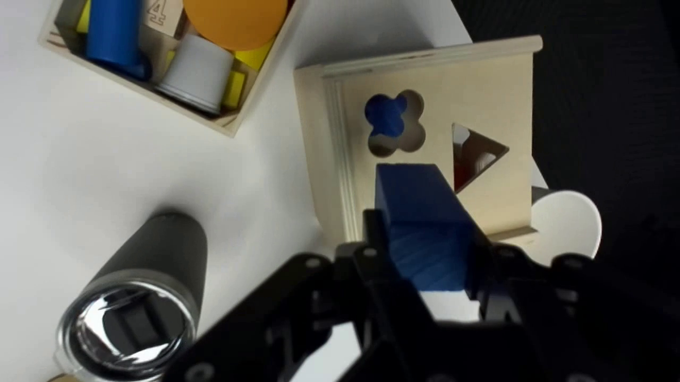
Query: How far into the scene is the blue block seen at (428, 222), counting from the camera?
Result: 14.2 cm
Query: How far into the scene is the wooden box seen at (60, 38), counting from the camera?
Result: 23.3 cm
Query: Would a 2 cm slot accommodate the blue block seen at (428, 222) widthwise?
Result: no
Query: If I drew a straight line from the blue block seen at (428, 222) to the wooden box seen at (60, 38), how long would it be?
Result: 24.3 cm
